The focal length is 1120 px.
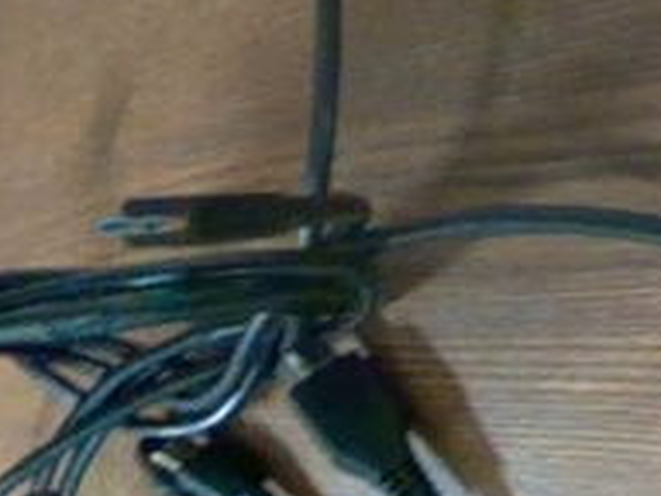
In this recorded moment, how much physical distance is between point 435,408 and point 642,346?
60mm

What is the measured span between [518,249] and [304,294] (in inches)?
1.88

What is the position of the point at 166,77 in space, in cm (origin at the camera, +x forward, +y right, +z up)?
(34.4, -4.9, 5.3)

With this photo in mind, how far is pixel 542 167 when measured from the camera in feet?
0.780

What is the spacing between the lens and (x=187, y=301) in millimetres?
244

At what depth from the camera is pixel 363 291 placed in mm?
258

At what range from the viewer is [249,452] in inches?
12.50

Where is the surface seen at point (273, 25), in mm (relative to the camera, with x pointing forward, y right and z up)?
(304, -15, 61)

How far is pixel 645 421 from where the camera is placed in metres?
0.221

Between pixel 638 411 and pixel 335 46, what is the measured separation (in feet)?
0.393

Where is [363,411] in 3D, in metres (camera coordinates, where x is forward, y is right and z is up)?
(0.268, 0.008, -0.038)

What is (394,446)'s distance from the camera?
0.265 m

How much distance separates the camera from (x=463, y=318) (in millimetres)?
257

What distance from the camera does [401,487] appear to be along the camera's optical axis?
10.38 inches

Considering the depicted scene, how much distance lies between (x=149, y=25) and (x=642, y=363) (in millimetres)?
197

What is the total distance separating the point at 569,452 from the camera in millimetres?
235
